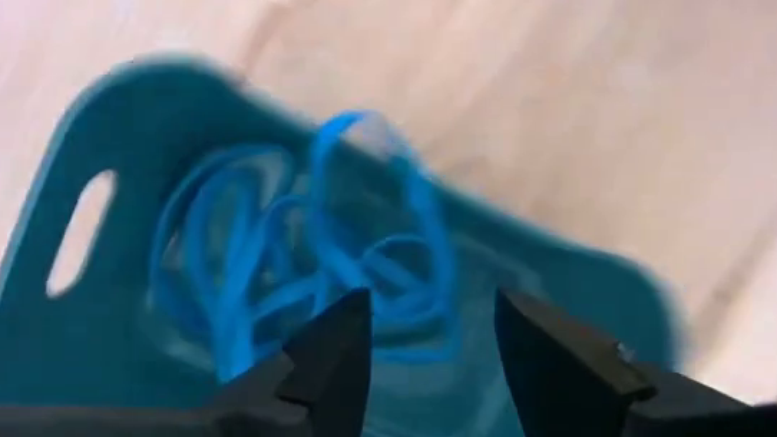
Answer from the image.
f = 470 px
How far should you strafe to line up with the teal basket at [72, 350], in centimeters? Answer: left by 9.7 cm
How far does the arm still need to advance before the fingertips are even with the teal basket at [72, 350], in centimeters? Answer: around 1.0 cm
